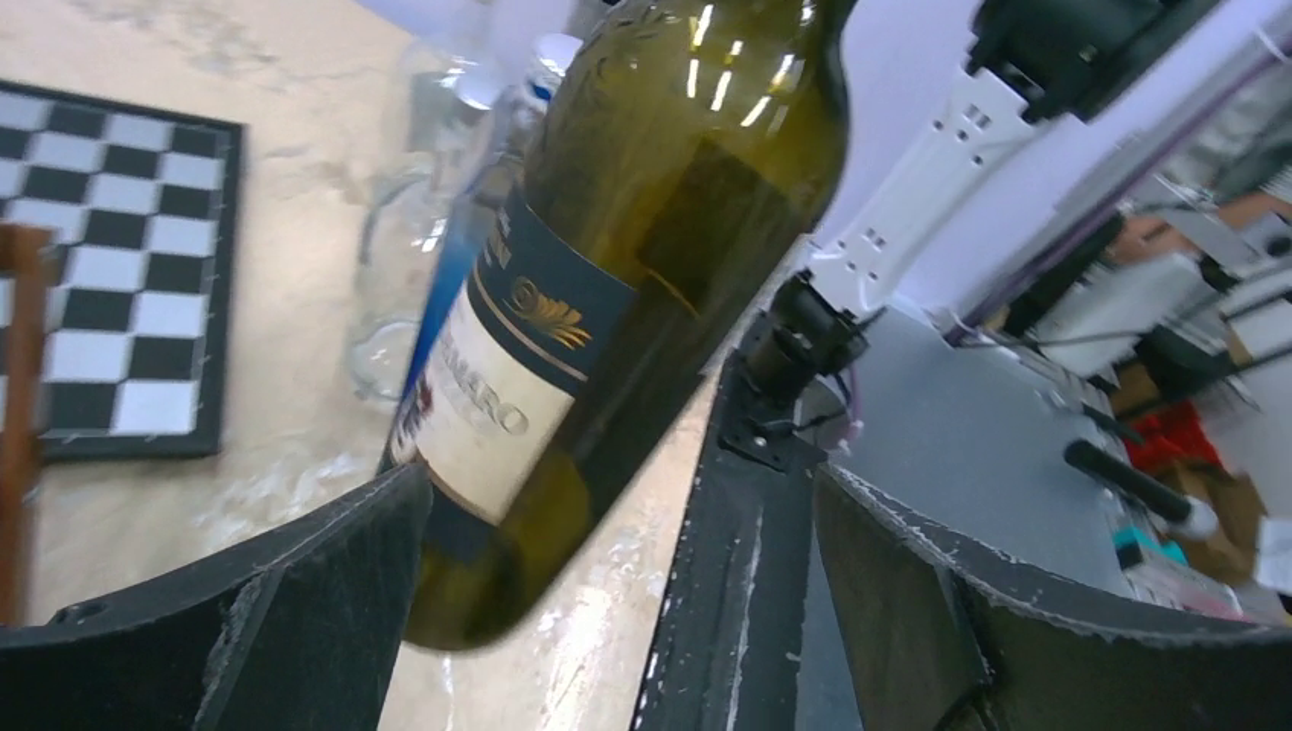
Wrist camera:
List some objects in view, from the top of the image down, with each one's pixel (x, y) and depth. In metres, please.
- clear plastic bottle: [445, 89], 0.496 m
- black and white checkerboard: [140, 203], 0.458 m

